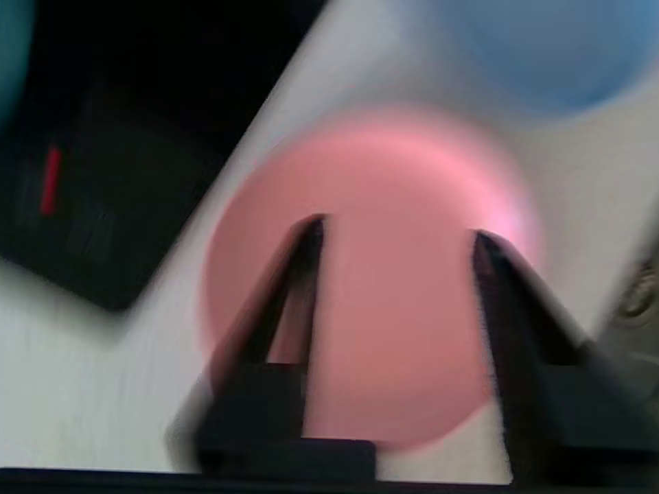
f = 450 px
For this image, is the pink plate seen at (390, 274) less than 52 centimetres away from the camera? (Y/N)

Y

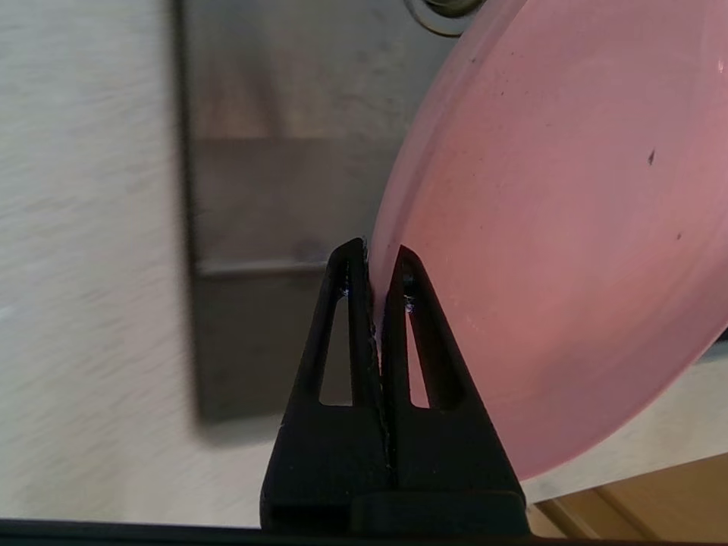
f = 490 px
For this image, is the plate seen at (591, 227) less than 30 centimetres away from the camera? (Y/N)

Y

